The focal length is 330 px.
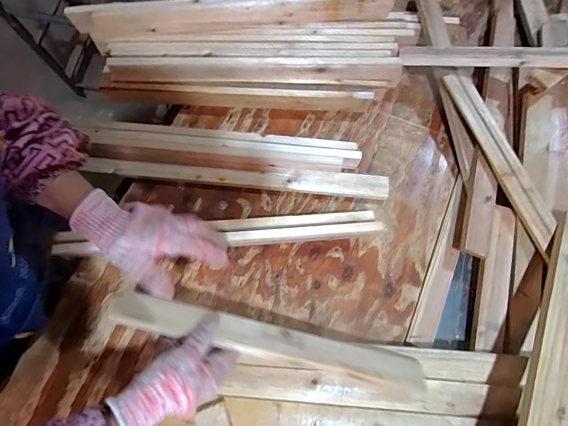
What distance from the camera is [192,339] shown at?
379mm

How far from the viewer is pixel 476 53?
1.785ft

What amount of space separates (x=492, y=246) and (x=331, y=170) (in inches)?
10.75

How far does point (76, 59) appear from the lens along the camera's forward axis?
131.6 centimetres

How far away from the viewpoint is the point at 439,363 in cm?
45.5

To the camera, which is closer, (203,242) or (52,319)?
(203,242)

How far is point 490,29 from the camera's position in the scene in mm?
651

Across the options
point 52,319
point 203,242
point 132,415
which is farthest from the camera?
point 52,319

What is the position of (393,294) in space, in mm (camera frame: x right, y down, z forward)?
(170, 127, 507)

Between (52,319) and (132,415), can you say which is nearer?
(132,415)

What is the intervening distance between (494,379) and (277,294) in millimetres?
319

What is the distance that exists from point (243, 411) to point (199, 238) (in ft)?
0.789

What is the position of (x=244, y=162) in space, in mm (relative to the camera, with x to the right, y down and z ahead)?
(-66, -86, 553)

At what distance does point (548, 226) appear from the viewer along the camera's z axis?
493 mm

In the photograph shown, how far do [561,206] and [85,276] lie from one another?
0.751m

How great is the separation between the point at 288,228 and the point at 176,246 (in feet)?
0.568

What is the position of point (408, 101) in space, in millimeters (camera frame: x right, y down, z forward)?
(235, -212, 617)

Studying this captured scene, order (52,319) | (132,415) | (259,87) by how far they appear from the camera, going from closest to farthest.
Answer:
(132,415)
(52,319)
(259,87)

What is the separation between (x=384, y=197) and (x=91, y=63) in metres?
1.332

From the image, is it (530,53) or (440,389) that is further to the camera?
(530,53)

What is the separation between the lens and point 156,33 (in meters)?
0.554

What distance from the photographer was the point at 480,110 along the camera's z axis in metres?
0.544

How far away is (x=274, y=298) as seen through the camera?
1.654 feet
